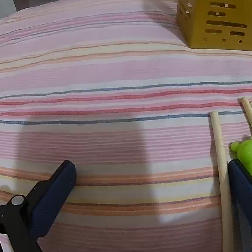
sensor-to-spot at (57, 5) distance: 27.4 centimeters
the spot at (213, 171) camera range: 10.4 centimeters
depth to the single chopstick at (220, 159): 10.6 centimeters
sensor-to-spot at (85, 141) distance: 12.5 centimeters
